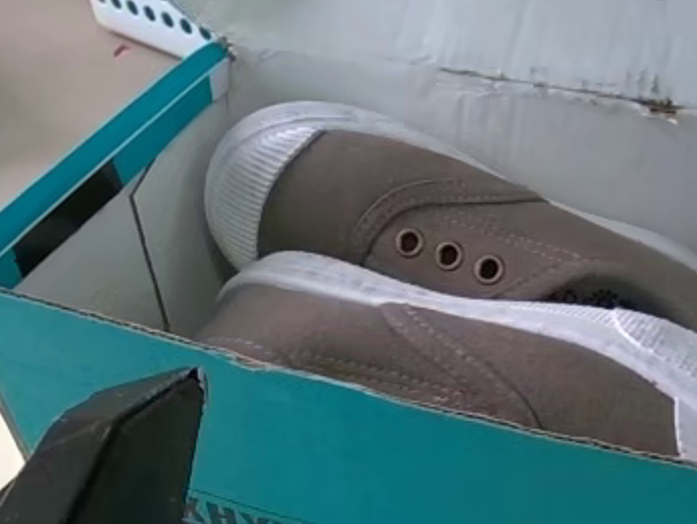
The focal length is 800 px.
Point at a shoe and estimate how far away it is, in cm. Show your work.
Position in the image: (324, 179)
Edge pixels: (209, 176), (677, 244)
Apparent span = √((677 - 209)² + (244 - 176)²) = 473 px
Actual span ≈ 14.2 cm
Depth = focal length · actual span / apparent span = 800 · 14.2 / 473 = 24.0 cm
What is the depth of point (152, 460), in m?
0.08
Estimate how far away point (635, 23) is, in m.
0.22
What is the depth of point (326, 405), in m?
0.14
